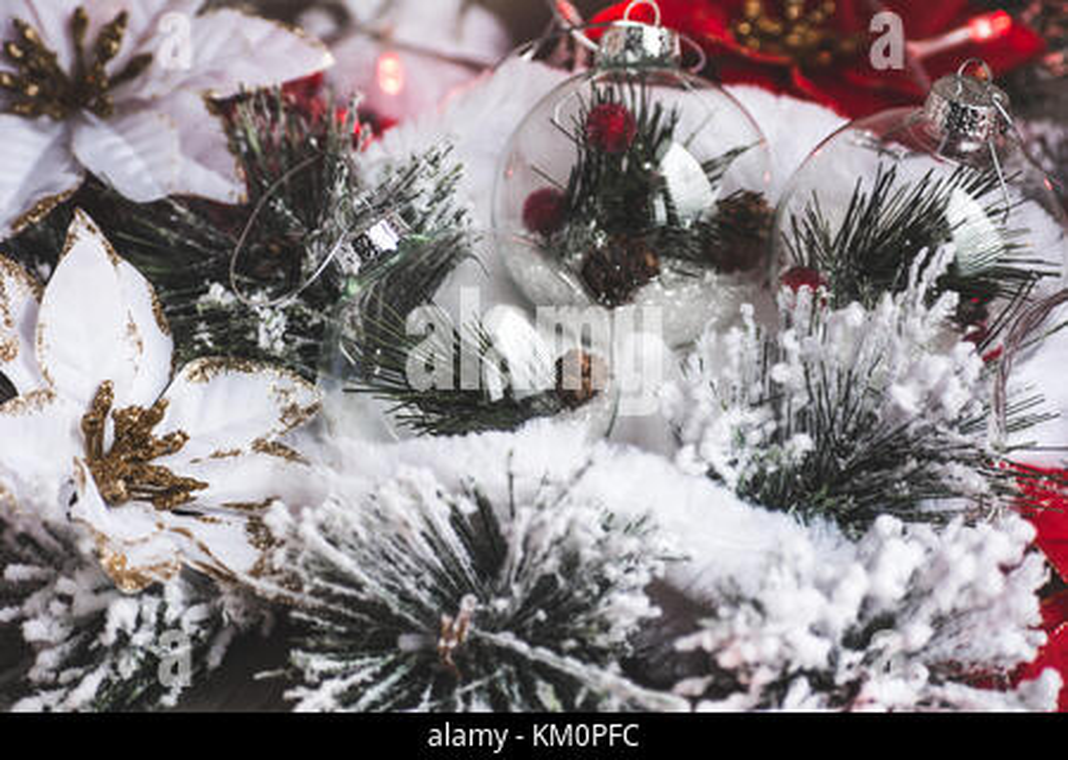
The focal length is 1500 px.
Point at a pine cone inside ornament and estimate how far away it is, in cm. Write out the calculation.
Pixel: (741, 233)
Opposite edges: (729, 274), (753, 193)
Size in the image = √((753 − 729)² + (274 − 193)²) = 84 px
Physical size ≈ 2.5 cm
Distance = focal length × physical size ÷ size in the image = 1500 × 2.5 ÷ 84 = 44.6 cm
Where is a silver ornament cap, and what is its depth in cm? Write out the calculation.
Pixel: (967, 110)
Opposite edges: (929, 100), (1005, 117)
Size in the image = √((1005 − 929)² + (117 − 100)²) = 78 px
Physical size ≈ 2.2 cm
Distance = focal length × physical size ÷ size in the image = 1500 × 2.2 ÷ 78 = 42.3 cm
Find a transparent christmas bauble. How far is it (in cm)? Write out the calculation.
Pixel: (637, 188)
Opposite edges: (608, 29), (668, 343)
Size in the image = √((668 − 608)² + (343 − 29)²) = 320 px
Physical size ≈ 9.2 cm
Distance = focal length × physical size ÷ size in the image = 1500 × 9.2 ÷ 320 = 43.1 cm
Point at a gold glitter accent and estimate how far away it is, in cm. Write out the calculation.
Pixel: (134, 454)
Opposite edges: (93, 400), (176, 507)
Size in the image = √((176 − 93)² + (507 − 400)²) = 135 px
Physical size ≈ 3.5 cm
Distance = focal length × physical size ÷ size in the image = 1500 × 3.5 ÷ 135 = 38.9 cm
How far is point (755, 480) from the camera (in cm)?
39.4
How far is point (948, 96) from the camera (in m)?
0.415
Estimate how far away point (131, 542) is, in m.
0.363
